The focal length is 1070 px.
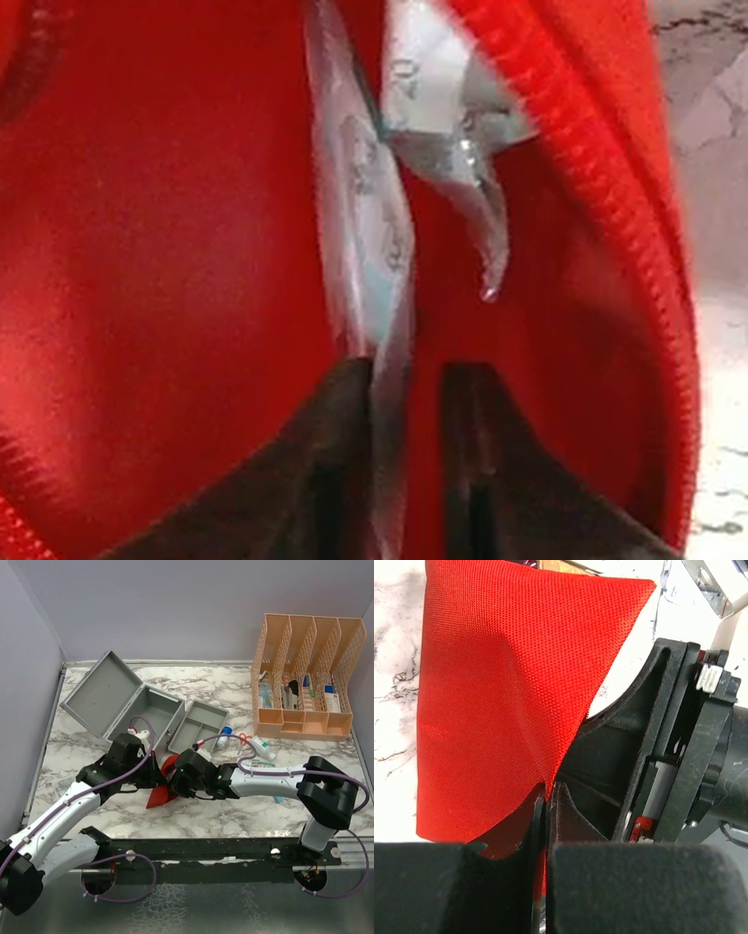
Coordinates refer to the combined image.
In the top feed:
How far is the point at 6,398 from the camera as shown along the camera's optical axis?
0.357 ft

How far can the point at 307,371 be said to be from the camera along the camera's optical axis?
0.448 ft

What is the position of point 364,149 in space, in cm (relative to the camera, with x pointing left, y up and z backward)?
(0.1, 1.5, -12.1)

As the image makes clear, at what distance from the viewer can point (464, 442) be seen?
110mm

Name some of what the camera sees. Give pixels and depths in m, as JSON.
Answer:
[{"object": "thin silver foil packet", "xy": [361, 174], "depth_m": 0.121}]

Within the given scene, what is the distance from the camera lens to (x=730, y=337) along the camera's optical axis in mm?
178

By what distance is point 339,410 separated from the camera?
12.0 centimetres

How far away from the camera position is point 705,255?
0.569 ft

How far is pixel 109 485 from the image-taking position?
0.392 feet

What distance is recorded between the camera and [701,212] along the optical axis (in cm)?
17.0

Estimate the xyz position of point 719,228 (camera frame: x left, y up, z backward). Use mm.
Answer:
(-56, 8, -168)
